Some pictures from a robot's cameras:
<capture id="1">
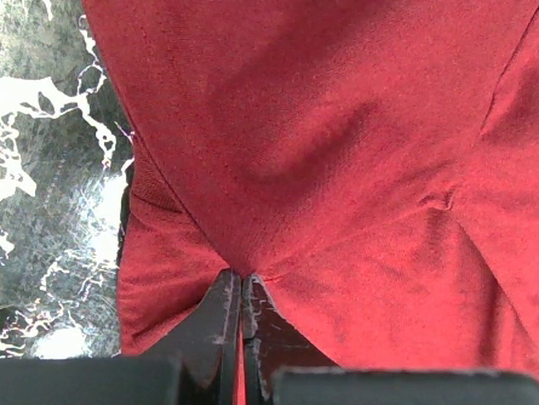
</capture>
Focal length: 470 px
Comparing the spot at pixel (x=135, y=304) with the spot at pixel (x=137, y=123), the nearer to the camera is the spot at pixel (x=137, y=123).
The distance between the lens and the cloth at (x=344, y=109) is 17.7 cm.
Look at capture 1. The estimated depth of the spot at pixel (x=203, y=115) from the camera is 17.4 cm.
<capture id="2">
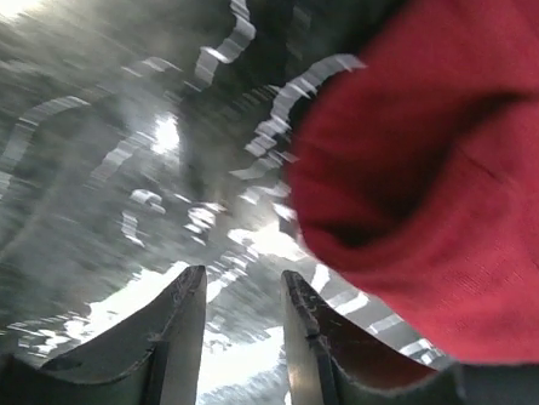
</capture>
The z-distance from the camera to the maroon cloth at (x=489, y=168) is 12.7 cm.
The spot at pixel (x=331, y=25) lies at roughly 11.4 cm from the camera.
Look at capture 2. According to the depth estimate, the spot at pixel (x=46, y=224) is 15.0 cm from the camera.
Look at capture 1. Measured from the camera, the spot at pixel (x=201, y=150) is 17.6 cm away.
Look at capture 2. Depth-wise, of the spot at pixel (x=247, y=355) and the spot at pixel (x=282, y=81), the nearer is the spot at pixel (x=282, y=81).
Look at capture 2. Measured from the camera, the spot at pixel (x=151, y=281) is 16.7 cm away.
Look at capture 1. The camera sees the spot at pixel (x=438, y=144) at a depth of 19.9 cm.
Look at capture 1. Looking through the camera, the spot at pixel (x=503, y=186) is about 21.9 cm away.
